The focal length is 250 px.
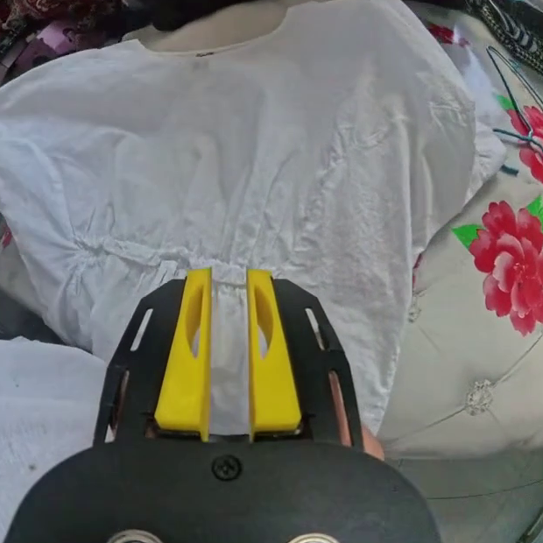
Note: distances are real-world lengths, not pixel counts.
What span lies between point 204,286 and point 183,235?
0.514ft

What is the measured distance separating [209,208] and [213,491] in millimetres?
239

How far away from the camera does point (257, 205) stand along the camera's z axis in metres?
0.23

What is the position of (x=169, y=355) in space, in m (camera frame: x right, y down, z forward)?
(-0.031, 0.027, 0.070)

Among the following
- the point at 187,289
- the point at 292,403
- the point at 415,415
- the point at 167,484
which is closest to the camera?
the point at 167,484

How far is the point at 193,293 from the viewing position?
0.10 meters

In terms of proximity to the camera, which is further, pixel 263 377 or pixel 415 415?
pixel 415 415

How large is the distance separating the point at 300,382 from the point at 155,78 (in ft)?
1.29

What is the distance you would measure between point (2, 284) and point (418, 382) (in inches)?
28.16

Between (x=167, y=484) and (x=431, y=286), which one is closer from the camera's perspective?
(x=167, y=484)

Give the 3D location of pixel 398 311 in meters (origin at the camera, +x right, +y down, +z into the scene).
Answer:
(0.104, 0.031, 0.189)

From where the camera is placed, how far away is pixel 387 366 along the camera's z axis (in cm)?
18.0

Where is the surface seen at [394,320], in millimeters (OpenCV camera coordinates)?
(100, 37, 188)

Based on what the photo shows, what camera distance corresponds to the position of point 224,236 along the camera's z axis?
0.23 metres

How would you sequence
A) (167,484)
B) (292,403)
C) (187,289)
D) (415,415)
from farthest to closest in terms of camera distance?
(415,415)
(187,289)
(292,403)
(167,484)

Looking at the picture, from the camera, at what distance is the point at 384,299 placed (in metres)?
0.19

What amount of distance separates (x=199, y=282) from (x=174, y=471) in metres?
0.07

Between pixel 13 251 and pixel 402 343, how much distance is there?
0.67 meters

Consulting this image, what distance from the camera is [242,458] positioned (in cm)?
4.4

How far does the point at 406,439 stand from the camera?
16.9 centimetres

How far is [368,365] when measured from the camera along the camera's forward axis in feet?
0.60

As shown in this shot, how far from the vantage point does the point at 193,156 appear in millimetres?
263
